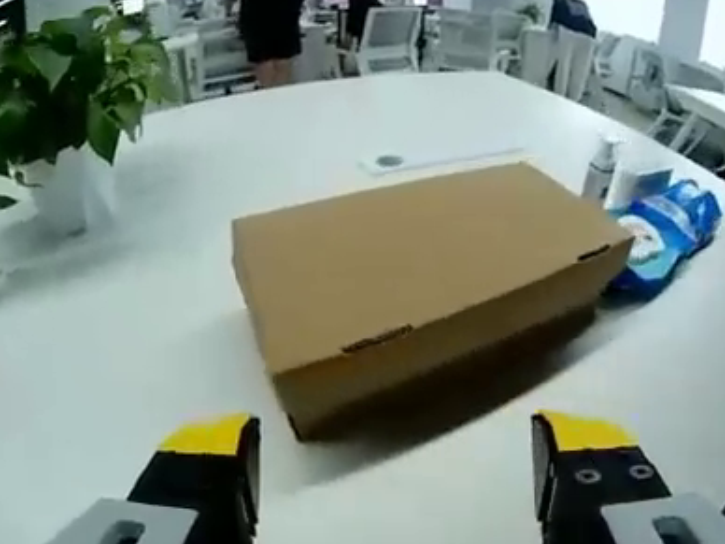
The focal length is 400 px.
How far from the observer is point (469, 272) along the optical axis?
0.814 feet

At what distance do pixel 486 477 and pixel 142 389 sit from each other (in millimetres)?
271

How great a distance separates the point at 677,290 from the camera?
34.8 centimetres

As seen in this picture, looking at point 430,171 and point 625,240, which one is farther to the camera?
point 430,171

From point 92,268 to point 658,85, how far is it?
17.389ft

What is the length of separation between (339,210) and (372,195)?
0.112 feet

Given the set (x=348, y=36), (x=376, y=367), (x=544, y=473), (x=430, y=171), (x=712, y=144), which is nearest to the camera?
(x=544, y=473)

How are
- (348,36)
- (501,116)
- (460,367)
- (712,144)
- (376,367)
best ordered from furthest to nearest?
(348,36), (712,144), (501,116), (460,367), (376,367)

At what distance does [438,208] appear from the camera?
305mm

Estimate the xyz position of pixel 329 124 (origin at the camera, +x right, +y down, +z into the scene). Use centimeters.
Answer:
(-6.7, -28.3, 72.6)

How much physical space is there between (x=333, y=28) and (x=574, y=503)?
342.6 cm

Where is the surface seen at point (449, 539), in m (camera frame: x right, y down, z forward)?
(0.048, 0.165, 0.198)

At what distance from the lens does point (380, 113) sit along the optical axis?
77.9 cm

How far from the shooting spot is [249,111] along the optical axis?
2.710 ft

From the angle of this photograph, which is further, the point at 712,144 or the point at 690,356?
the point at 712,144

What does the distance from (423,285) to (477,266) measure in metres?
0.04

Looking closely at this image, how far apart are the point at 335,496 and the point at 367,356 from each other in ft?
0.33

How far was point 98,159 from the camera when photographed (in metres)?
0.44

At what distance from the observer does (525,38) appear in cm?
333.8

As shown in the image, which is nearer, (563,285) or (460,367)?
(563,285)

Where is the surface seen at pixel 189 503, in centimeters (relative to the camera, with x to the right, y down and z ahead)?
(-3.9, 5.1, 7.0)

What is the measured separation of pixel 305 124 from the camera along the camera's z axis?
73.3 centimetres

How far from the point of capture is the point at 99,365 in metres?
0.30
